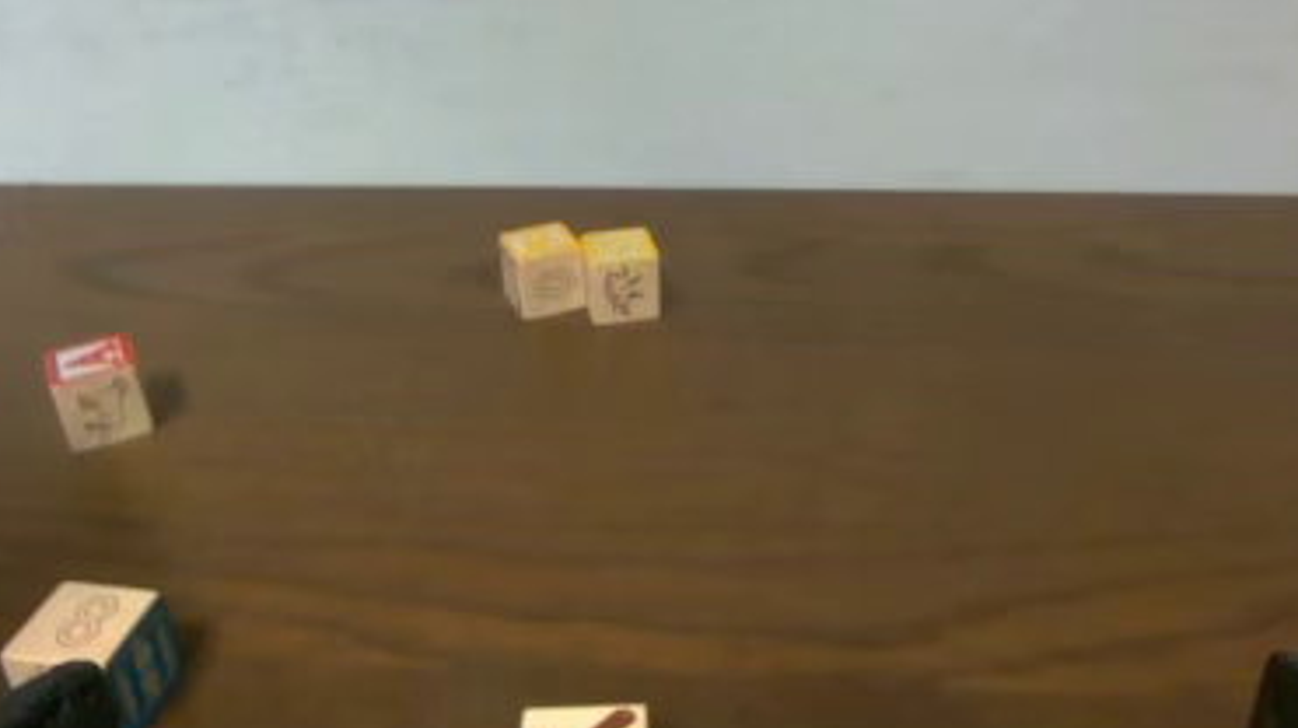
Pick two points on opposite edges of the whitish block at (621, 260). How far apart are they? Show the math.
Physical span ≈ 3.9 cm
Edge pixels: (619, 229), (626, 319)
Apparent span = √((626 - 619)² + (319 - 229)²) = 90 px
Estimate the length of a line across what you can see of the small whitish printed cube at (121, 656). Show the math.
Physical span ≈ 3.9 cm
Edge pixels: (35, 617), (171, 679)
Apparent span = √((171 - 35)² + (679 - 617)²) = 149 px
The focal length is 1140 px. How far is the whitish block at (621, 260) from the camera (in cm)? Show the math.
Distance from the camera = focal length × physical span / apparent span = 1140 × 3.9 / 90 = 49.4 cm
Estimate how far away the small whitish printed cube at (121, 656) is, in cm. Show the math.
Distance from the camera = focal length × physical span / apparent span = 1140 × 3.9 / 149 = 29.8 cm
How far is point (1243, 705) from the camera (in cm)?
29.9
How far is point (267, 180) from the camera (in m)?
0.625
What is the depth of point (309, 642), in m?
0.332
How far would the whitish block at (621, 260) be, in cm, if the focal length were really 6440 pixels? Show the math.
Distance from the camera = focal length × physical span / apparent span = 6440 × 3.9 / 90 = 279.1 cm
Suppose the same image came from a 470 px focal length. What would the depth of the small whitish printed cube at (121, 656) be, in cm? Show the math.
Distance from the camera = focal length × physical span / apparent span = 470 × 3.9 / 149 = 12.3 cm
